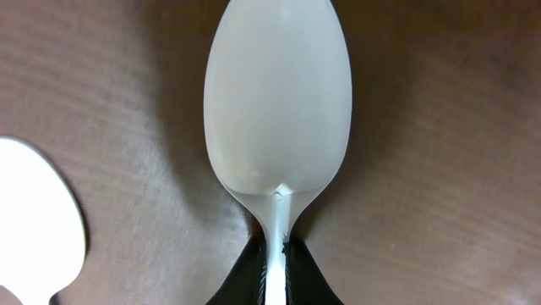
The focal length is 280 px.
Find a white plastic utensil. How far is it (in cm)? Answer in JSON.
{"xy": [279, 79], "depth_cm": 6.4}
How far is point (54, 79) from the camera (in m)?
0.07
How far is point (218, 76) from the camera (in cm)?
6.5
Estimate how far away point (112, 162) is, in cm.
7.9
